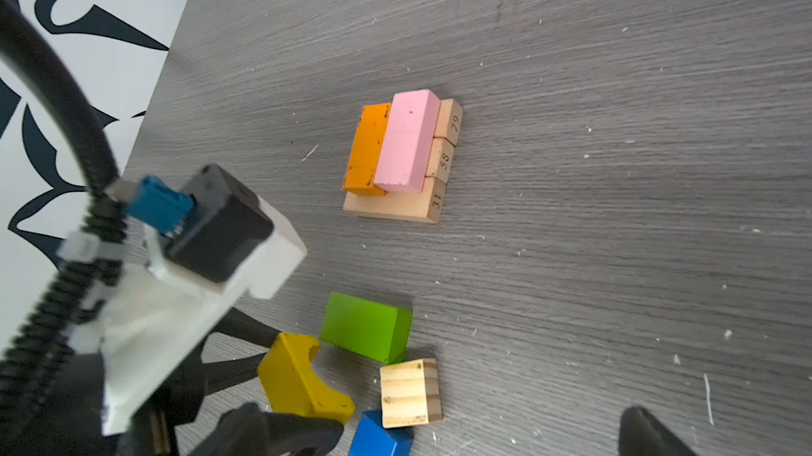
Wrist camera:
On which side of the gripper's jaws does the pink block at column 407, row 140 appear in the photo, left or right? left
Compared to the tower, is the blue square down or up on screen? down
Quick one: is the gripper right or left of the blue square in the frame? right
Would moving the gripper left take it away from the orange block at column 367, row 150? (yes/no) no
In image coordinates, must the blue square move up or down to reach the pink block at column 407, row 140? up
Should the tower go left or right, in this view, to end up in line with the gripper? right
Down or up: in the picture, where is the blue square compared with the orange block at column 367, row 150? down
